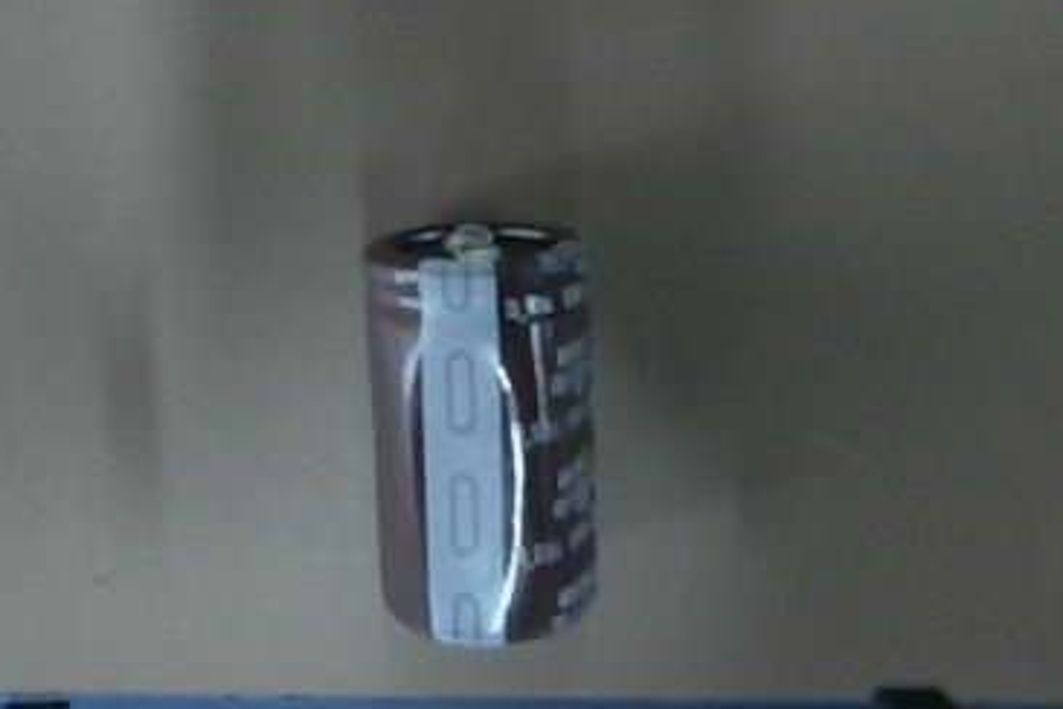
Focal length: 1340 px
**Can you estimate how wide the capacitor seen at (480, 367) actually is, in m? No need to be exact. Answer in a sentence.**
The estimated width of the capacitor seen at (480, 367) is 0.03 m.

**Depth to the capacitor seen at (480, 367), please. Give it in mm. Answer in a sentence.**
The capacitor seen at (480, 367) has a depth from the camera of 168 mm.

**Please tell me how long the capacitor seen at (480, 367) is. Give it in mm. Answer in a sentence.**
Based on the photo, the length of the capacitor seen at (480, 367) is estimated at 55 mm.

